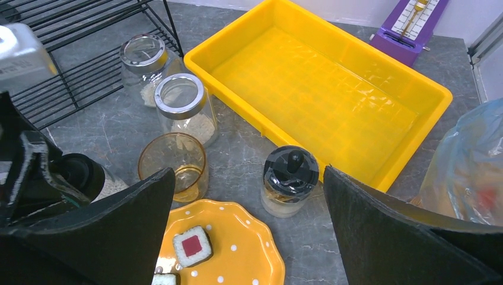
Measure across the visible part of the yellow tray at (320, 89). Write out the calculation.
Real size ≈ 37.0 cm
Opposite edges: (231, 23), (412, 155)
Size in the image = √((412 - 231)² + (155 - 23)²) = 224 px
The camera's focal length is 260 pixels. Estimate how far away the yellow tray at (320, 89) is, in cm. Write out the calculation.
Distance from the camera = focal length · real size / size in the image = 260 · 37.0 / 224 = 42.9 cm
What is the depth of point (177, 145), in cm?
35.4
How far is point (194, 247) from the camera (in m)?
0.320
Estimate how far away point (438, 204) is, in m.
0.193
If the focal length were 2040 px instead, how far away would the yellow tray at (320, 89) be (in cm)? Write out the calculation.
Distance from the camera = focal length · real size / size in the image = 2040 · 37.0 / 224 = 337.0 cm
